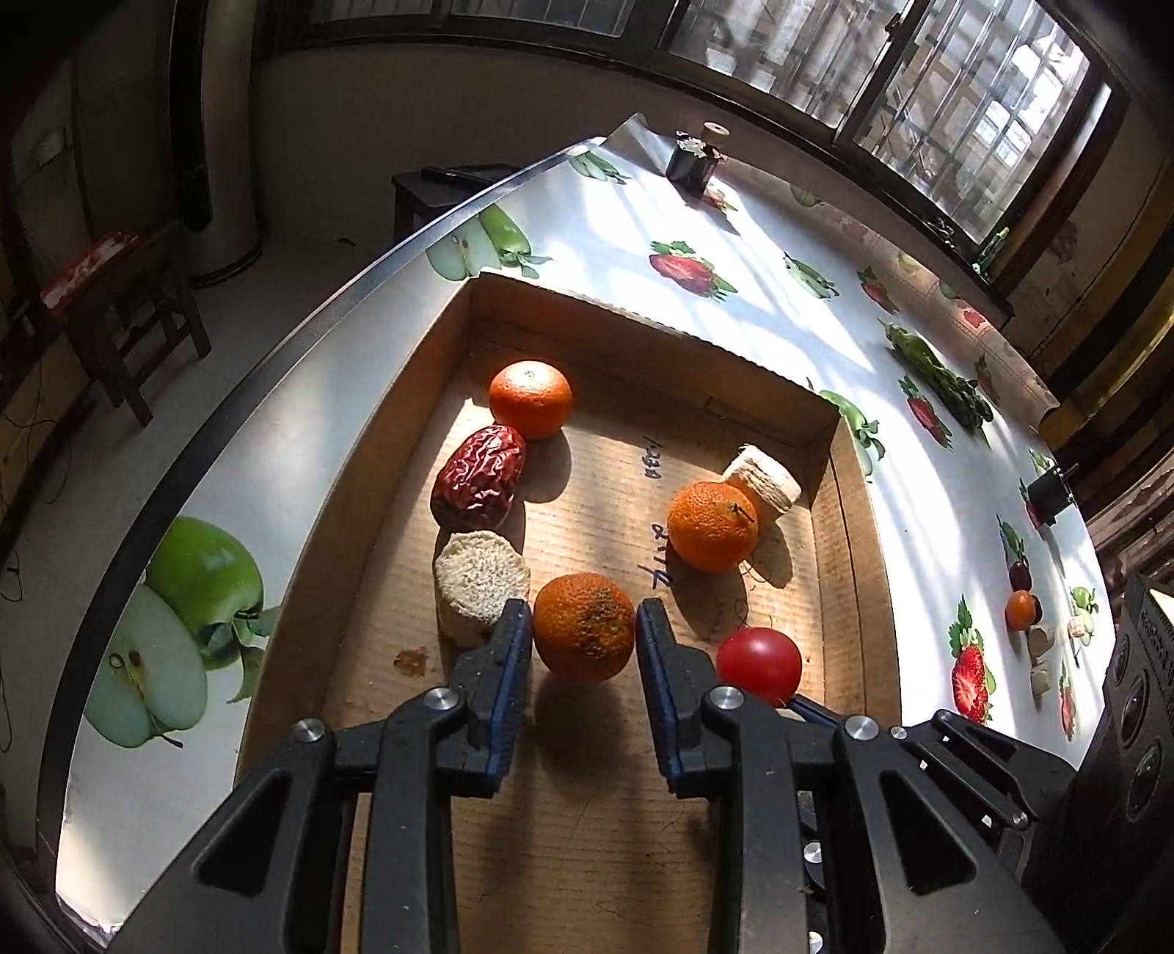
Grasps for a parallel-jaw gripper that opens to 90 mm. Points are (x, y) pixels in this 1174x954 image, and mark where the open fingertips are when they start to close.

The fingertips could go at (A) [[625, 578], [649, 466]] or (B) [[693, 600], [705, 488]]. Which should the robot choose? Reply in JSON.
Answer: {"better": "B", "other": "slips"}

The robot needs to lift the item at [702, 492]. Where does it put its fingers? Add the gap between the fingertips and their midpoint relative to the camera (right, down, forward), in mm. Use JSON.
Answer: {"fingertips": [[635, 504], [757, 570]], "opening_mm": 58, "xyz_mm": [46, 18, 175]}

